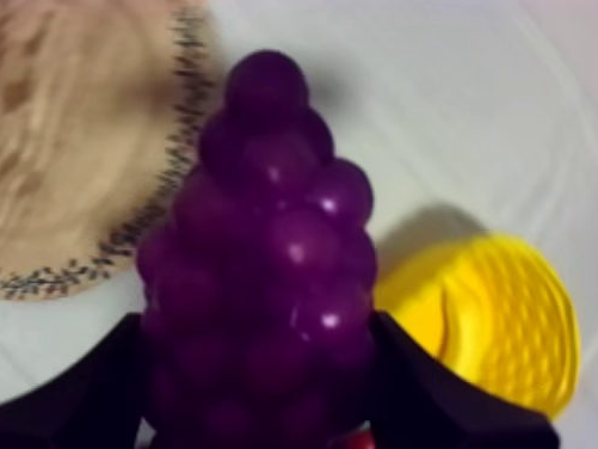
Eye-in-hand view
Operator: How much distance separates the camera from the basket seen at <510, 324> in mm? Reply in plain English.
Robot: Somewhere near 359 millimeters.
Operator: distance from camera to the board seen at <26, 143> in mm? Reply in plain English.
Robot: I'd say 301 millimeters.
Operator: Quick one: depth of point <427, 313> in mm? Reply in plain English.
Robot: Somewhere near 361 millimeters.
